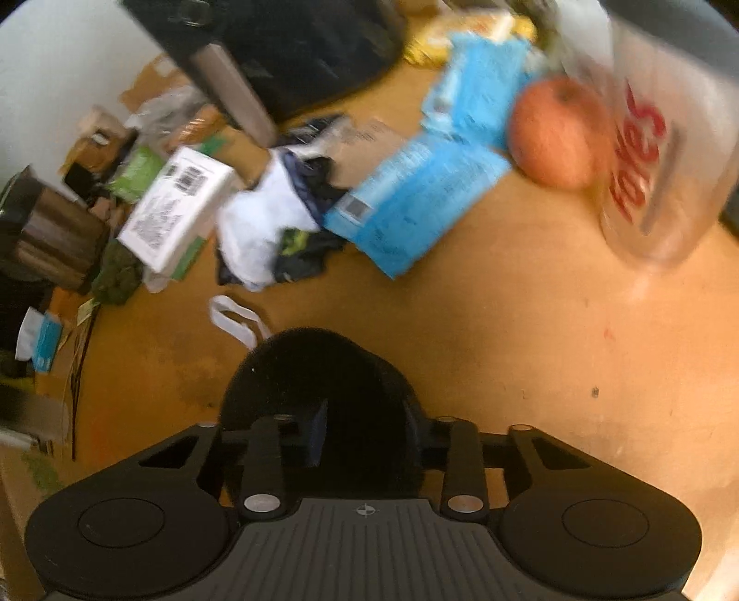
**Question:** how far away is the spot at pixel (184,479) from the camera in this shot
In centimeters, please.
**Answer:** 6.4

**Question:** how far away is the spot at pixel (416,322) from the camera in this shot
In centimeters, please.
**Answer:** 20.8

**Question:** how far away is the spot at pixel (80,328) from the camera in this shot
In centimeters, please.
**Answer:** 44.6

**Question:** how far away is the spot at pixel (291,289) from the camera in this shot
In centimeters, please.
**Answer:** 25.8

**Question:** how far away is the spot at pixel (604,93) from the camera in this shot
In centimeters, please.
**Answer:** 13.4

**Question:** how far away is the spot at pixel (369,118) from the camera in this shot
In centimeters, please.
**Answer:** 29.3

